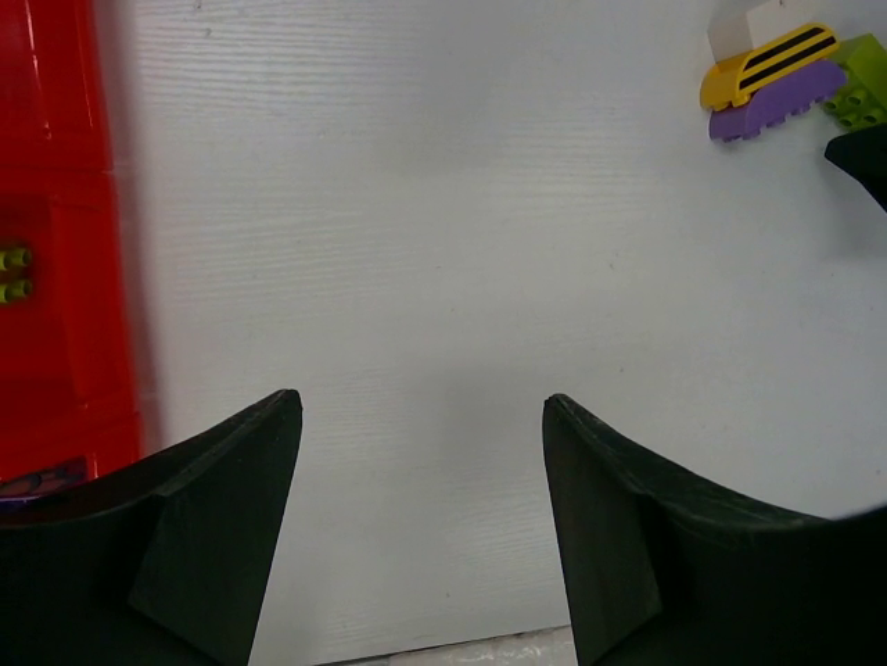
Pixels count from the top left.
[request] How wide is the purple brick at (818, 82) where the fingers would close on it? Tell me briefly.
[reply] Just about 21 millimetres.
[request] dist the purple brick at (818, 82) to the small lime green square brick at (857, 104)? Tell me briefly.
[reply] Straight line: 36 millimetres.
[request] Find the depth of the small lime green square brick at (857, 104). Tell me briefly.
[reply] Estimated at 302 millimetres.
